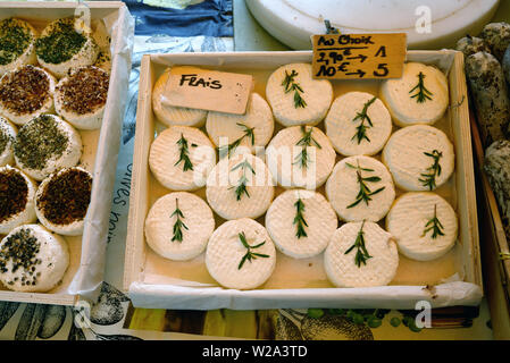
Operator: Would you mind estimating how wide the fresh goat cheese round at (x=360, y=255) is? Use centimeters. Round it. Write numbers in words.
Robot: seven centimetres
Operator: Tell me how long the handwritten sign at (x=358, y=56) is, end to end. Use centimeters. Round it. Write numbers in words.
Robot: nine centimetres
Operator: Does the round white cheese at (x=419, y=158) stretch wider than 10 centimetres?
Robot: no
Operator: Find the depth of the fresh goat cheese round at (x=360, y=255). Use centimeters. Round it. Write numbers in words.
Robot: fifty-five centimetres
Operator: What size is the rosemary sprig at (x=360, y=248) along its longest edge? Use centimeters. Round it. Write numbers in words.
Robot: four centimetres
Operator: Between the rosemary sprig at (x=360, y=248) and the handwritten sign at (x=358, y=56), how far is it? Use centimeters. Round it. Write numbers in words.
Robot: nineteen centimetres
Operator: If I'm looking through this camera, how far away is the round white cheese at (x=419, y=158)? Use centimeters. Round it. Write numbers in words.
Robot: fifty-eight centimetres
